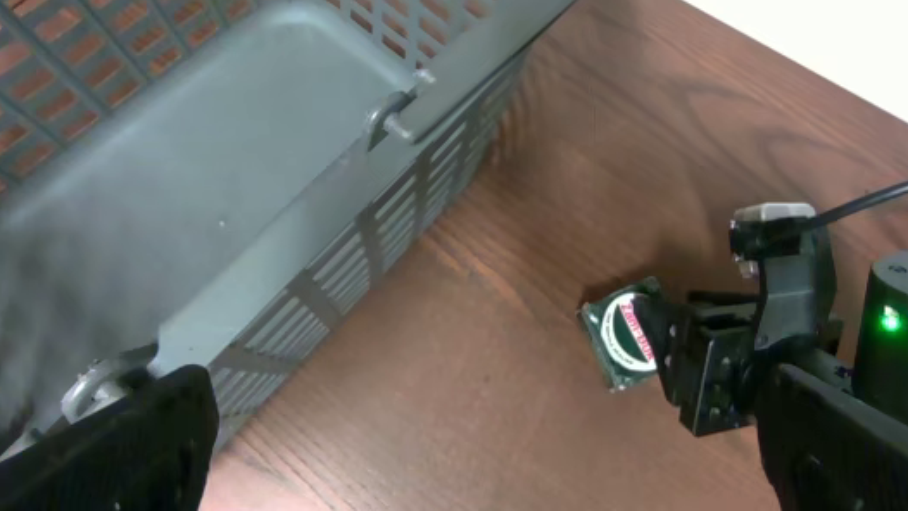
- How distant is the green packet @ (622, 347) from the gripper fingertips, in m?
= 0.32
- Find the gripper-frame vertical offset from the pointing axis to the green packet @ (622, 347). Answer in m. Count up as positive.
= -0.19
